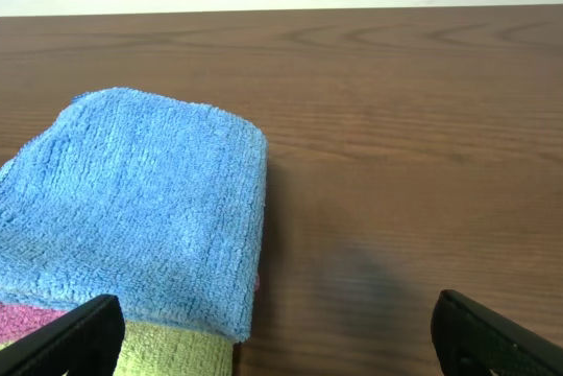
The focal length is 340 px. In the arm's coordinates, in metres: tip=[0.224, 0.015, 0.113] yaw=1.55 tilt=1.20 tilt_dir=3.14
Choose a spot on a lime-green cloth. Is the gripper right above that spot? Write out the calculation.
Lime-green cloth: at (161, 353)
Where the gripper would land: below the picture
Offset right in the picture ~ -0.062 m
Offset up in the picture ~ 0.017 m
Picture right, in the arm's axes = (cos(yaw), sin(yaw)) = (cos(1.55), sin(1.55)) = (0.021, 1.000)
Picture up, in the arm's axes = (-sin(yaw), cos(yaw)) = (-1.000, 0.021)
Move = offset right * picture right + offset up * picture up = -0.062 * (0.021, 1.000) + 0.017 * (-1.000, 0.021) = (-0.018, -0.062) m
Goal = tip + move = (0.224, 0.015) + (-0.018, -0.062) = (0.206, -0.047) m
Length of the move = sqrt((-0.018)**2 + (-0.062)**2) = 0.065 m
Lined up (within 0.02 m)? 0.065 >= 0.02, so no
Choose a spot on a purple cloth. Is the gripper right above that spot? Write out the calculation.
Purple cloth: at (7, 321)
Where the gripper would land: below the picture
Offset right in the picture ~ -0.128 m
Offset up in the picture ~ 0.021 m
Picture right, in the arm's axes = (cos(yaw), sin(yaw)) = (cos(1.55), sin(1.55)) = (0.021, 1.000)
Picture up, in the arm's axes = (-sin(yaw), cos(yaw)) = (-1.000, 0.021)
Move = offset right * picture right + offset up * picture up = -0.128 * (0.021, 1.000) + 0.021 * (-1.000, 0.021) = (-0.024, -0.128) m
Goal = tip + move = (0.224, 0.015) + (-0.024, -0.128) = (0.200, -0.113) m
Length of the move = sqrt((-0.024)**2 + (-0.128)**2) = 0.130 m
Lined up (within 0.02 m)? 0.130 >= 0.02, so no
